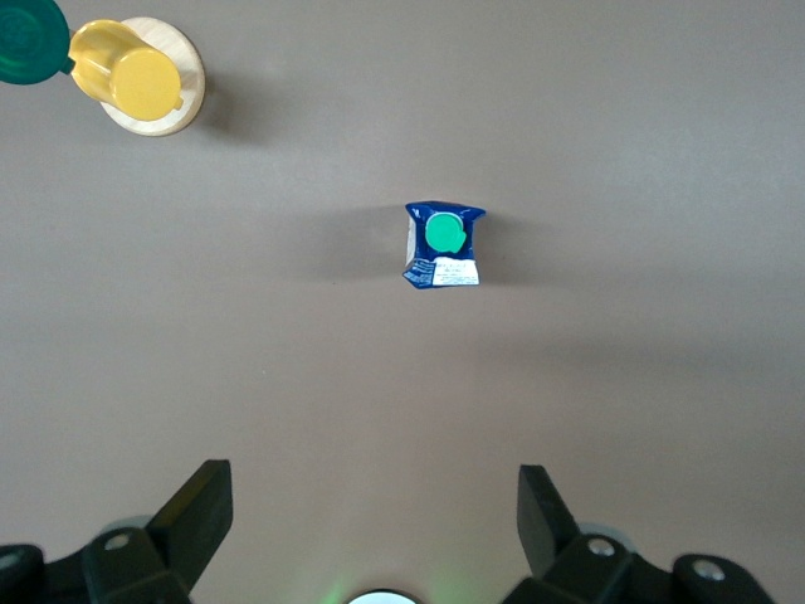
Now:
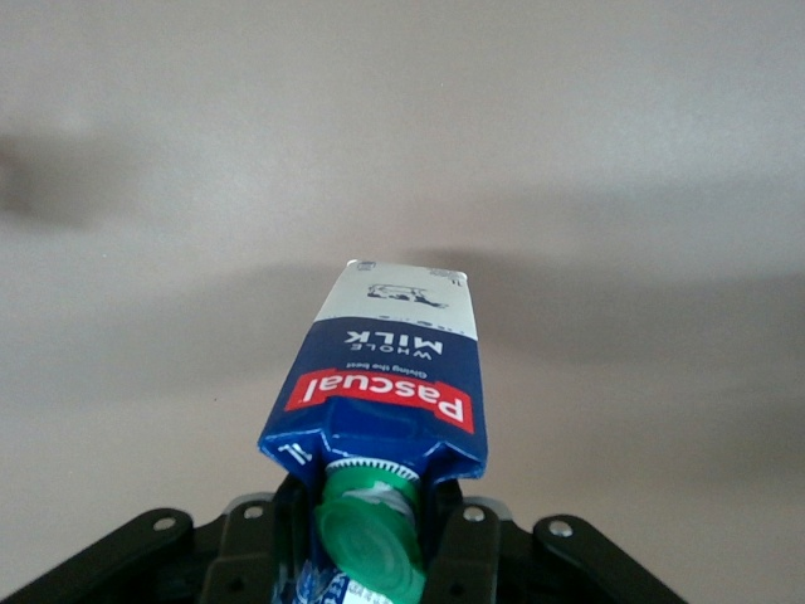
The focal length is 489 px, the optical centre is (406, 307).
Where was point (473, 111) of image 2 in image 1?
[552, 91]
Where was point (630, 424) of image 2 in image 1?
[640, 339]
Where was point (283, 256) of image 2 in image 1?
[402, 180]
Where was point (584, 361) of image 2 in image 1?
[610, 286]
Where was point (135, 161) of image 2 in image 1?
[308, 101]
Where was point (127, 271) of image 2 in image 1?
[288, 179]
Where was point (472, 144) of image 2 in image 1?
[548, 114]
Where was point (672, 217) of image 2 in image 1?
[686, 184]
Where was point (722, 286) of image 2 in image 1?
[719, 240]
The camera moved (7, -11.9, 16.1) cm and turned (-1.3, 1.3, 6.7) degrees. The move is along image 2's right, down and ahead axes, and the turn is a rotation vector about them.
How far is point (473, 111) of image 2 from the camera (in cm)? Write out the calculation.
In image 1: (552, 91)
Lens distortion: small
Corrected for the turn = (552, 91) rotated by (1.3, -1.3, -6.7) degrees = (515, 64)
Disparity in y = 64 - 111 = -47 px
Pixels from centre = 64 - 307 = -243 px
Depth = (focal length * move down - pixels from centre * move ahead) / disparity = (489 * (-11.9) - (-243) * 16.1) / (-47) = (-5819.1 - (-3912.3)) / (-47) = -1906.8 / (-47) = 40.6 cm
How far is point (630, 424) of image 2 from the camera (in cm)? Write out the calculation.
In image 1: (640, 339)
Lens distortion: small
Corrected for the turn = (640, 339) rotated by (1.3, -1.3, -6.7) degrees = (628, 301)
Disparity in y = 301 - 424 = -123 px
Pixels from centre = 301 - 307 = -6 px
Depth = (focal length * move down - pixels from centre * move ahead) / disparity = (489 * (-11.9) - (-6) * 16.1) / (-123) = (-5819.1 - (-96.6)) / (-123) = -5722.5 / (-123) = 46.5 cm
